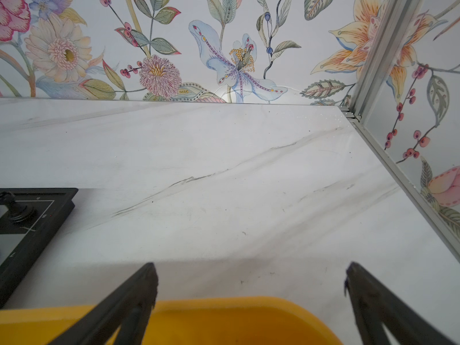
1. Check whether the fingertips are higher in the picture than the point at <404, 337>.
yes
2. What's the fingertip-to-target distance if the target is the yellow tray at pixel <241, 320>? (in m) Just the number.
0.034
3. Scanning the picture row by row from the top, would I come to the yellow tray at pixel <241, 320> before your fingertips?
no
